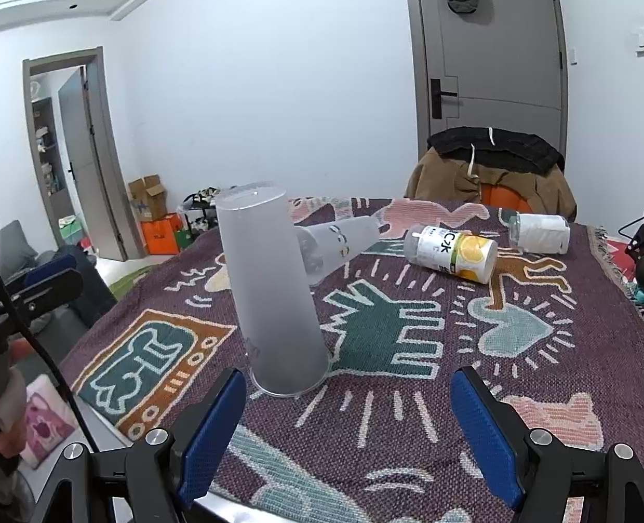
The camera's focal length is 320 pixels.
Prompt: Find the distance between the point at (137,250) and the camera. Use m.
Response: 2.65 m

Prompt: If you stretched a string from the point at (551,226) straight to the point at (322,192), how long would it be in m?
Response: 1.70 m

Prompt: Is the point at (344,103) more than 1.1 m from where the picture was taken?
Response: yes

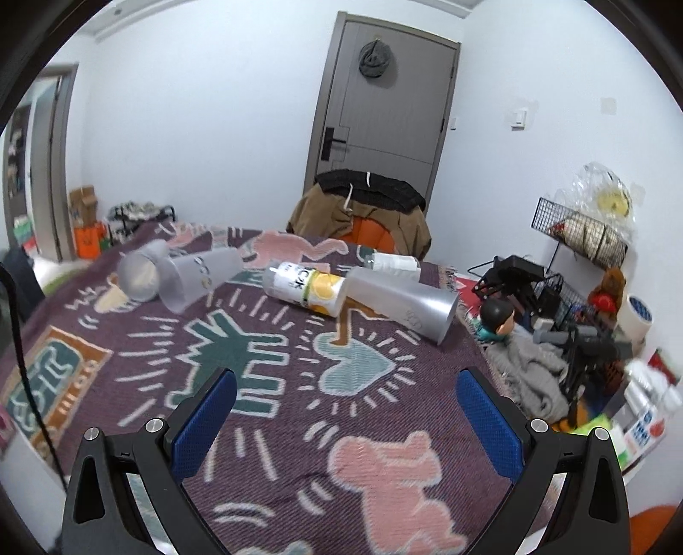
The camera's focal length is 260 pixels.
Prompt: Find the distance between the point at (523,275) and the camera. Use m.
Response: 0.45 m

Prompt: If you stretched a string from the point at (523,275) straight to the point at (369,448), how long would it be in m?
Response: 0.45 m

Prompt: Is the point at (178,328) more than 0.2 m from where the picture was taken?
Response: yes

